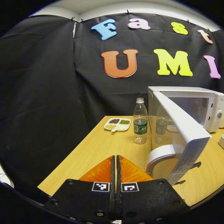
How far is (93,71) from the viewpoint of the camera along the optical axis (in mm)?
786

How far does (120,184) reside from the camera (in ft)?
0.216

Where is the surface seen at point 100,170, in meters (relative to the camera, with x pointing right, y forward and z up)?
(-0.015, 0.097, -0.078)

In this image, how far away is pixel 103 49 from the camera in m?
0.733

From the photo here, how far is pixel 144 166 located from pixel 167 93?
0.327 metres

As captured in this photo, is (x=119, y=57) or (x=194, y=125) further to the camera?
(x=119, y=57)

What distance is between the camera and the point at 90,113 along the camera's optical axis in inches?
35.26

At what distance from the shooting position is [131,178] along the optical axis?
3.07 inches

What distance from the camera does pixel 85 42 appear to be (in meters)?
0.715

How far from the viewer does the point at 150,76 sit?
2.413 ft

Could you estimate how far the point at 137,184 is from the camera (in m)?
0.061

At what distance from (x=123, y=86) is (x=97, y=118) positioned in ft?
1.308

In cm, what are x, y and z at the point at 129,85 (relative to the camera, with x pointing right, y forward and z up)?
(13.7, 78.0, 25.2)

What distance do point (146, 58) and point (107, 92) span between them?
0.483m

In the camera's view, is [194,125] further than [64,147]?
No

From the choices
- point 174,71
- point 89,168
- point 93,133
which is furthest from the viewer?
point 174,71

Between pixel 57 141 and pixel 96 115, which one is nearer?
pixel 57 141

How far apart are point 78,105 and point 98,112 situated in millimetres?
194

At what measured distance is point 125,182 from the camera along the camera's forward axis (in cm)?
7.1

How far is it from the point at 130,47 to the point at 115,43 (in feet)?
0.467

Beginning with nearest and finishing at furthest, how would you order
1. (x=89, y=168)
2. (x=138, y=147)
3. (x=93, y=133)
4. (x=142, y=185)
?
(x=142, y=185) < (x=89, y=168) < (x=138, y=147) < (x=93, y=133)

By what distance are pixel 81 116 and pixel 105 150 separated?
53.7cm

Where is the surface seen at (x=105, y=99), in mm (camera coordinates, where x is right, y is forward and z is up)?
(-58, 840, 119)
